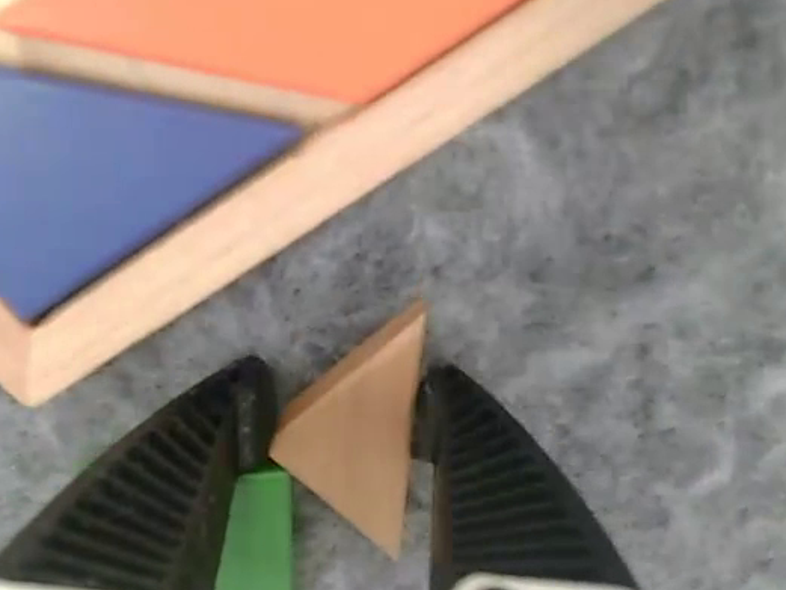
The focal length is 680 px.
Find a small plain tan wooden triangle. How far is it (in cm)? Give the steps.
Pixel: (341, 439)
Edges: (283, 416), (411, 430)
Apparent size = √((411 − 283)² + (430 − 416)²) = 129 px
Physical size ≈ 2.3 cm
Distance from the camera = focal length × physical size / apparent size = 680 × 2.3 / 129 = 12.1 cm
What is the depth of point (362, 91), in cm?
10.0
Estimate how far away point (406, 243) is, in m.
0.112
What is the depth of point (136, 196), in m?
0.099
